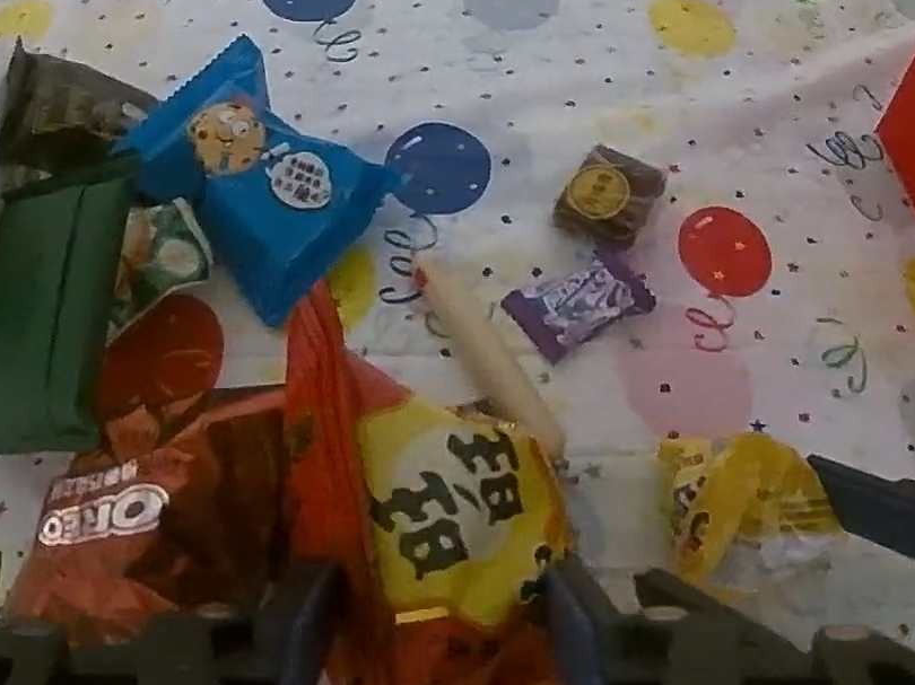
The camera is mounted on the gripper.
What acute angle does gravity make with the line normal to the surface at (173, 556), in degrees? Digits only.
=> 36
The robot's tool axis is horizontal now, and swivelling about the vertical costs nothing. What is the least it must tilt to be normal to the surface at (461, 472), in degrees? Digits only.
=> 77
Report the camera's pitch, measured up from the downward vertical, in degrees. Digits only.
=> 33
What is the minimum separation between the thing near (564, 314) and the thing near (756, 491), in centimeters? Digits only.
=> 4.5
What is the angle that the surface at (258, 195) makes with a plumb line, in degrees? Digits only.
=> 58
